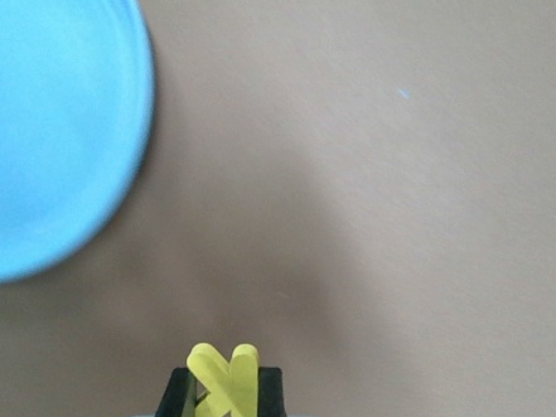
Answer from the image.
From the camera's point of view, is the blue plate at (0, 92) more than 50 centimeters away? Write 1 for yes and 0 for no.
0
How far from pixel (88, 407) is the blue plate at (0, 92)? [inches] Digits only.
7.0
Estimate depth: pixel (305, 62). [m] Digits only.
0.244
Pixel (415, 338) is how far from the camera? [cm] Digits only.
25.2
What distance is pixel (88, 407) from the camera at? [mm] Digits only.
265
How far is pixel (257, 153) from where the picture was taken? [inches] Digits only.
9.8
